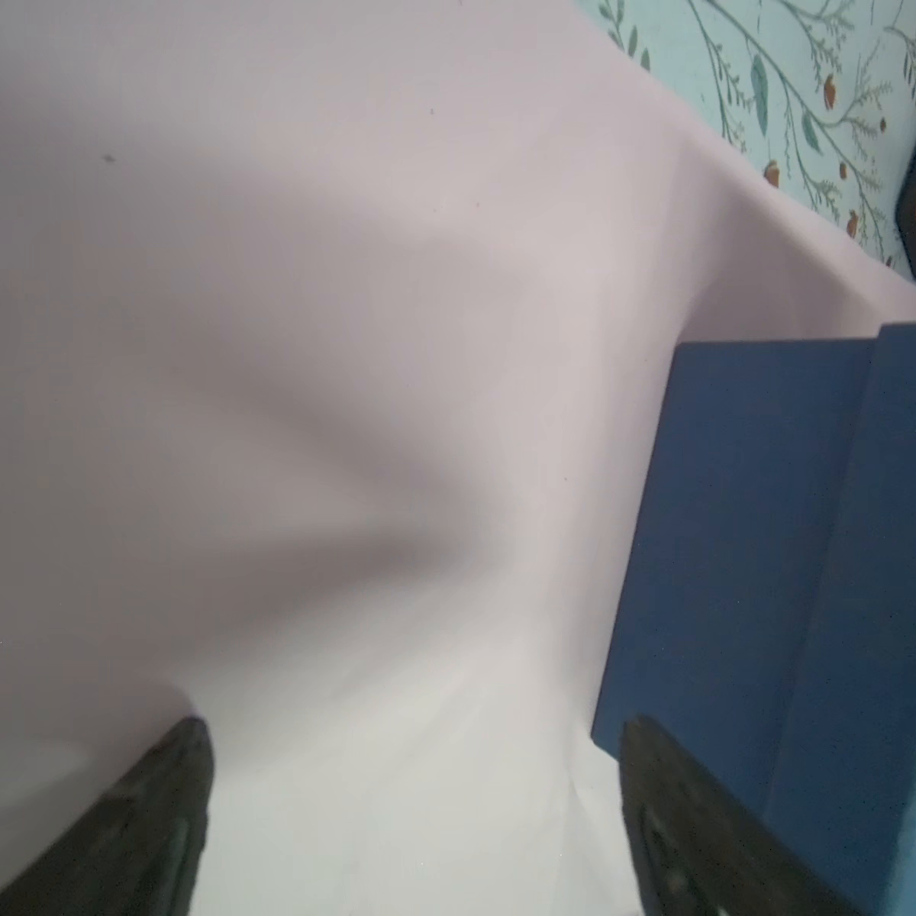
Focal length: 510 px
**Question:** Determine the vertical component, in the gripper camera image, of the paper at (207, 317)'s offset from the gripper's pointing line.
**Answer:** up 0.067 m

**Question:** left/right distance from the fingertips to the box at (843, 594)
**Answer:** right 0.103 m

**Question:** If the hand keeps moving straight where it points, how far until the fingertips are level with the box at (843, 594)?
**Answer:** 0.033 m

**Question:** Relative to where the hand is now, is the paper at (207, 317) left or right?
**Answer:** left

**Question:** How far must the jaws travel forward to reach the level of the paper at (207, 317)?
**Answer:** 0.028 m

